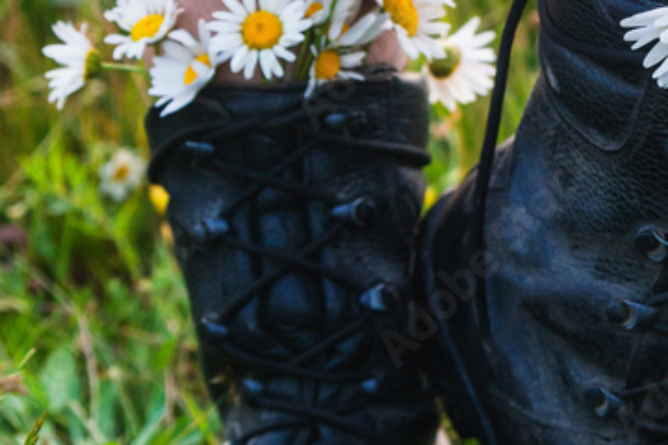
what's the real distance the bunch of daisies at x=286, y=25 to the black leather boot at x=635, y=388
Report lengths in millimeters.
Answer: Somewhere around 171 mm.
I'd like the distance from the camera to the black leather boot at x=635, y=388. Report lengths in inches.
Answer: 25.2 in or so.
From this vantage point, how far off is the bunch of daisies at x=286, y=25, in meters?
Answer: Somewhere near 0.671 m.
